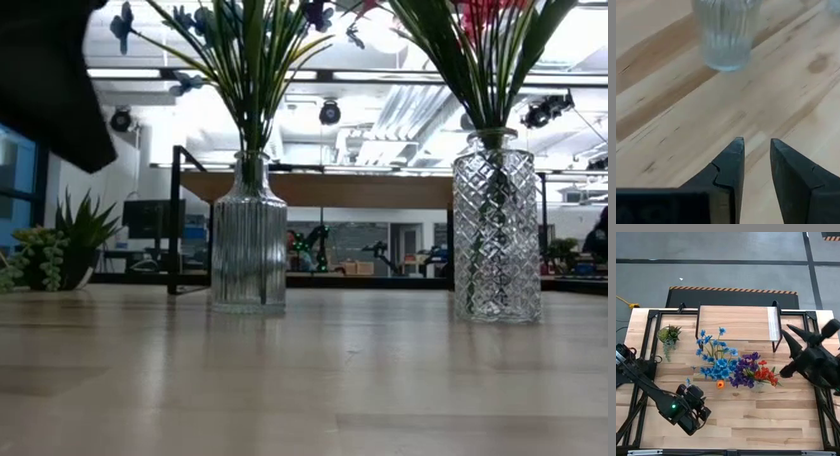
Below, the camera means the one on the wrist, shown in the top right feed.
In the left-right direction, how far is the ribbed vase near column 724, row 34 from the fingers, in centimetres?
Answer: left 2.5
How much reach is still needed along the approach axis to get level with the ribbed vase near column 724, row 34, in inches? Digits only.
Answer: 3.4
